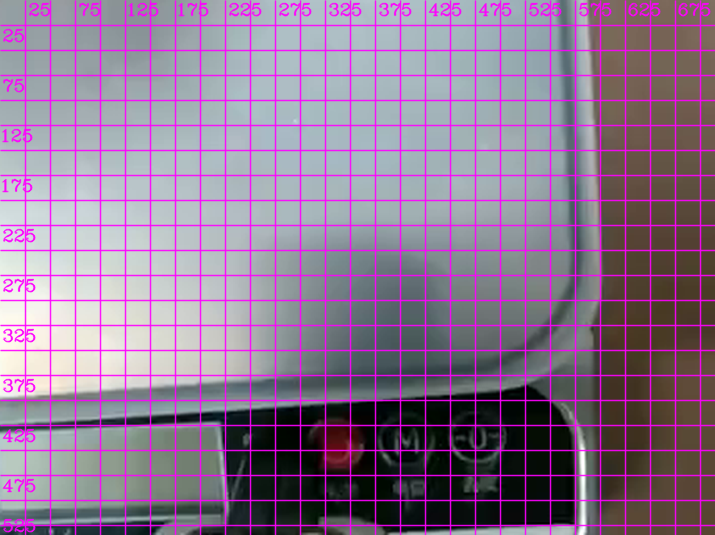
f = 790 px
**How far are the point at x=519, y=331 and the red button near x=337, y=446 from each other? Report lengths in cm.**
about 4.6 cm

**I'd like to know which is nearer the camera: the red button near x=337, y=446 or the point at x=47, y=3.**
the point at x=47, y=3

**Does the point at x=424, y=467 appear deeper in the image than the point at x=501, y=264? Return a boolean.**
true

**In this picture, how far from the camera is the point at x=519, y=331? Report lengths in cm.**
about 14.3 cm

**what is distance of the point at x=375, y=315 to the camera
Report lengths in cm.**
about 14.3 cm

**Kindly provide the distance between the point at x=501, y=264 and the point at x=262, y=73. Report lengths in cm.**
about 5.4 cm

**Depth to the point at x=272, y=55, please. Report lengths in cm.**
about 13.5 cm

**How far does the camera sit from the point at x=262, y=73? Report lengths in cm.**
about 13.5 cm

